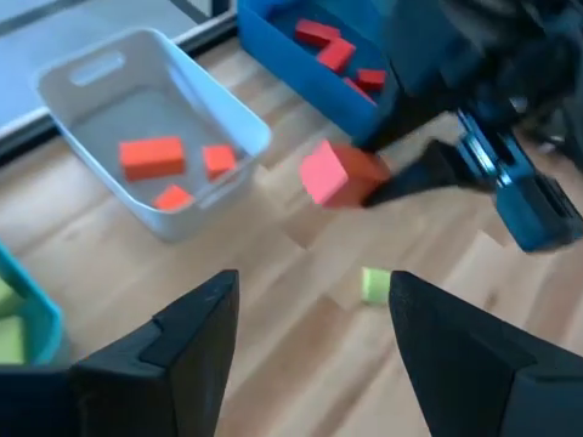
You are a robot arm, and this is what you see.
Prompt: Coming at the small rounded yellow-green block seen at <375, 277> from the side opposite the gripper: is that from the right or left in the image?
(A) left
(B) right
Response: B

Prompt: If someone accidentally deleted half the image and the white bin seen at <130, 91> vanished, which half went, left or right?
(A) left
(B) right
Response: A

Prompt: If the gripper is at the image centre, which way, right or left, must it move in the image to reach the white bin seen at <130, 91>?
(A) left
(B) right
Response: A

